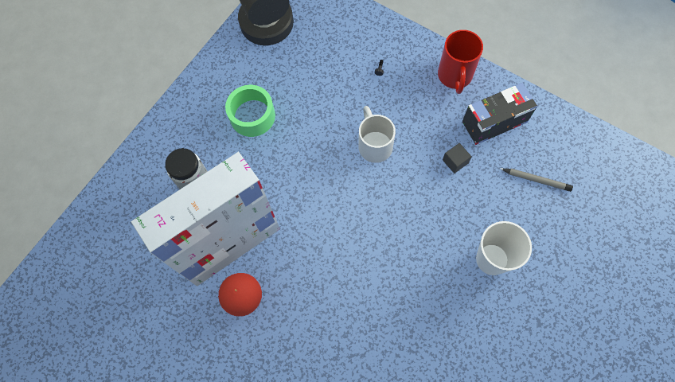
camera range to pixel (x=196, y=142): 1.203 m
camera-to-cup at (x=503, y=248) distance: 1.100 m
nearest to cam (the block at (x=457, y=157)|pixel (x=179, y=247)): Pixel (x=179, y=247)
